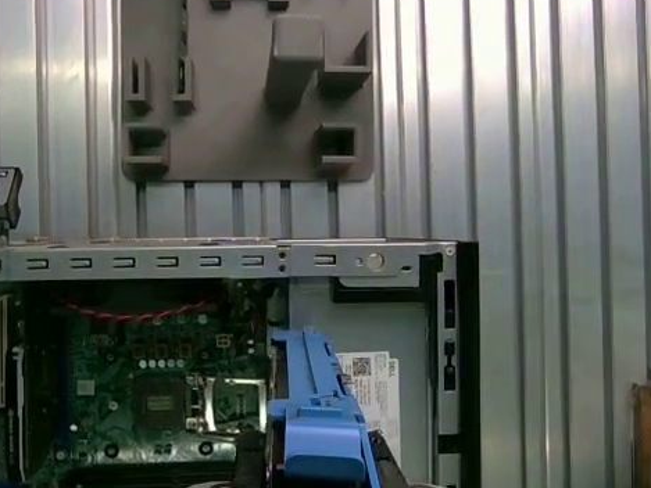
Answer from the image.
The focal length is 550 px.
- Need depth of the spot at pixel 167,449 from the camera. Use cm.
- 43.0 cm
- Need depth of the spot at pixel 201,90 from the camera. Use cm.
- 43.6 cm
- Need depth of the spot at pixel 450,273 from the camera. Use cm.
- 30.3 cm
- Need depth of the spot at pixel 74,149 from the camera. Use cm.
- 43.0 cm
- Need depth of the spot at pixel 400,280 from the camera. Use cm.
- 29.6 cm
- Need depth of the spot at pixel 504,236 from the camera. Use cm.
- 48.2 cm
